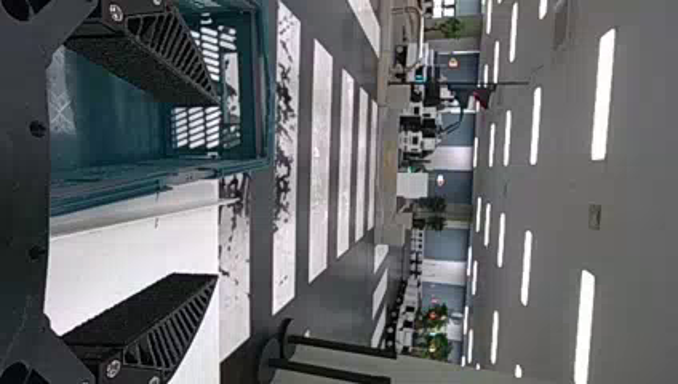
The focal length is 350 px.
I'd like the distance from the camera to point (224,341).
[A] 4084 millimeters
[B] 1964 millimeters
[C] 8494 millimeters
B
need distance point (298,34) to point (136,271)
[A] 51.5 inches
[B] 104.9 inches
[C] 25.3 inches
B
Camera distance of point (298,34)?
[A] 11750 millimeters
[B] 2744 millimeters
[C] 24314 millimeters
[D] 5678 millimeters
B
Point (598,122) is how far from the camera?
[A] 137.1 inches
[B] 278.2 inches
A
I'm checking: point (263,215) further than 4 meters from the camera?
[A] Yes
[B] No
B
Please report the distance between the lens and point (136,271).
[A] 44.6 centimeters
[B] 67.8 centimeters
A
